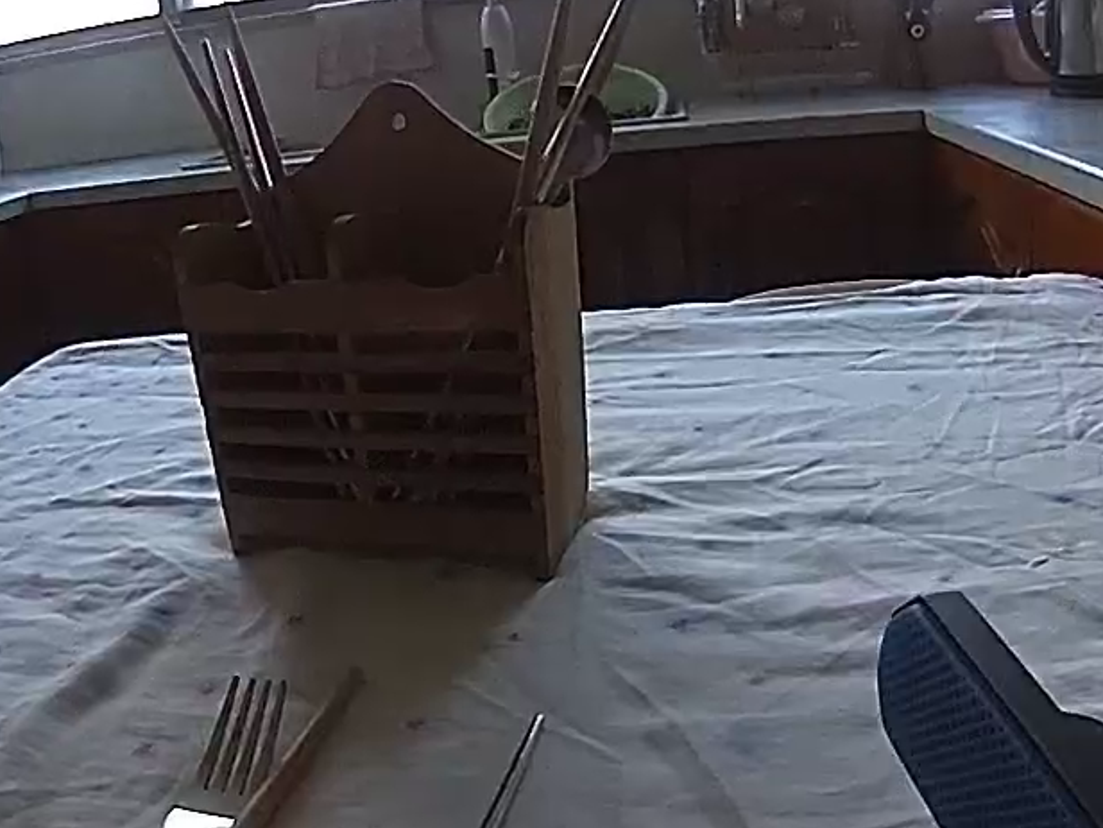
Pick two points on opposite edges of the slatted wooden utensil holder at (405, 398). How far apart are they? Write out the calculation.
Physical size ≈ 18.9 cm
Edge pixels: (369, 95), (391, 551)
Size in pixels = √((391 − 369)² + (551 − 95)²) = 457 px
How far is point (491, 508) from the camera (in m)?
0.41
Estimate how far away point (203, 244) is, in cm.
44.8
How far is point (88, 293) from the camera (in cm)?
179.2
